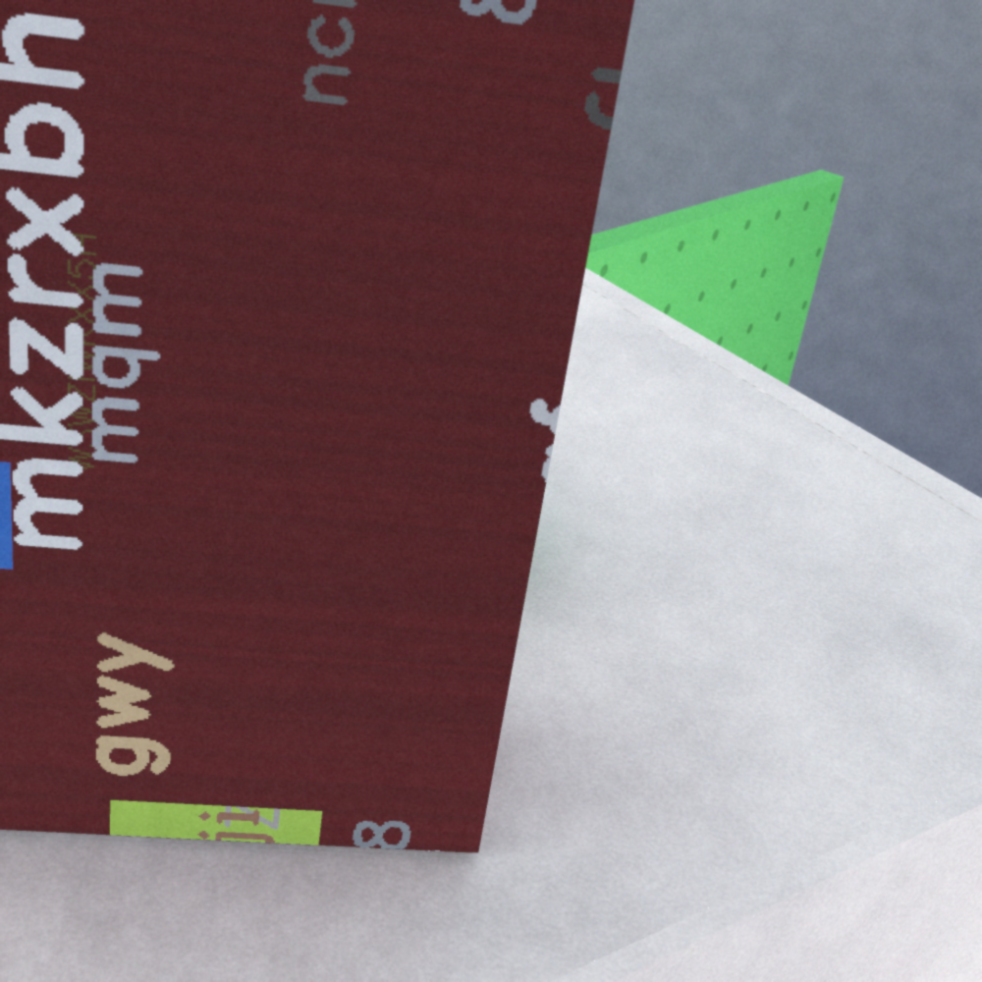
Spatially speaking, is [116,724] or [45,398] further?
[116,724]

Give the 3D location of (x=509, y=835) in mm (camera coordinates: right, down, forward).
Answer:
(3, 51, 210)

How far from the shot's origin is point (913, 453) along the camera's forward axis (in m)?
3.130

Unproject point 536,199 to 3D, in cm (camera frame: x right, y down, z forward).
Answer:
(0.5, -3.3, 15.7)

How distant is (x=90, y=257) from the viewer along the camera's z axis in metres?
0.156

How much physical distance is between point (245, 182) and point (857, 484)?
0.213m

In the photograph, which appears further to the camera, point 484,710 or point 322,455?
point 484,710

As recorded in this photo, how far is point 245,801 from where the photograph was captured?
7.71 inches

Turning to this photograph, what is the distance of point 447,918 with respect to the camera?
7.61 inches

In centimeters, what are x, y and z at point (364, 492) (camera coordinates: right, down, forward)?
(-1.6, 0.0, 17.3)

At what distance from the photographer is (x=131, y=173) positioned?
15.2cm

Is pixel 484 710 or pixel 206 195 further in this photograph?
pixel 484 710

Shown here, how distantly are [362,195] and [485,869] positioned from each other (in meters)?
0.100

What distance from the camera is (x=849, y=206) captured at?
2790 millimetres

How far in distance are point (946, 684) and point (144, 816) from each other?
5.85 inches

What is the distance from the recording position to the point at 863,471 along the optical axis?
33.8cm

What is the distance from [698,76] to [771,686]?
2.491 meters

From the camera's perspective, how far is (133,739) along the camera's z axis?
18.9cm

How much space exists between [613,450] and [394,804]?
14.7cm

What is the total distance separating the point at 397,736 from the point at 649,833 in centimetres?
4.7

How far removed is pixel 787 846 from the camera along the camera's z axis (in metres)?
0.216
